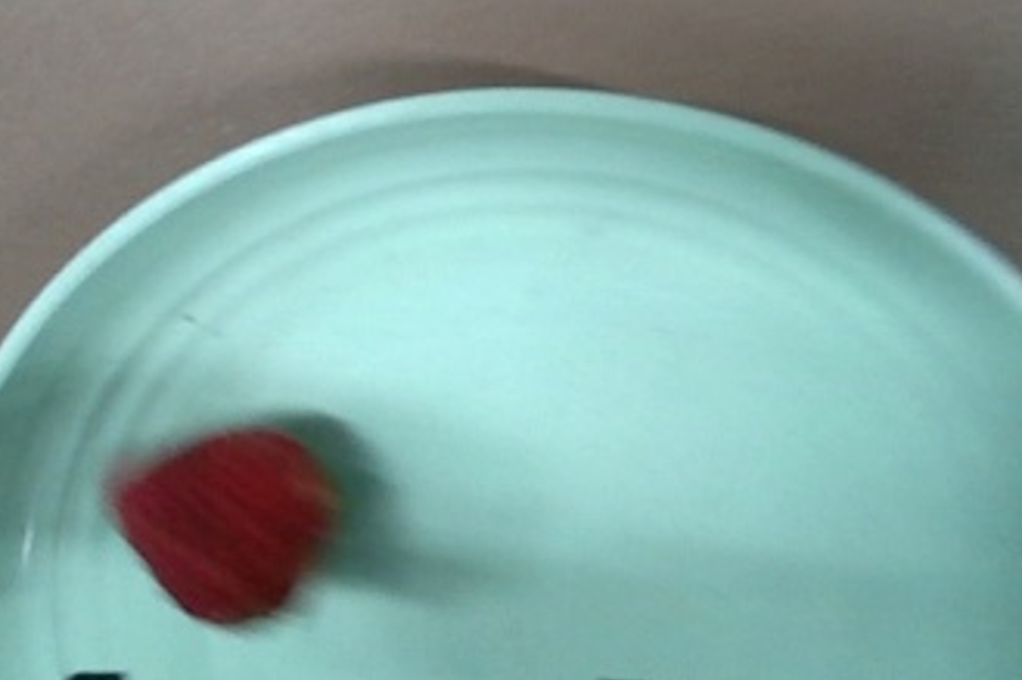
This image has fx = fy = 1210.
The pale green plate at pixel 712,420 is the destination. Which way should the red strawberry at pixel 228,513 be pushed: left or right?
A) left
B) right
=> B
Does the red strawberry at pixel 228,513 exceed the width that fits between gripper fingers opened to 1.7 cm?
A) No
B) Yes
=> B
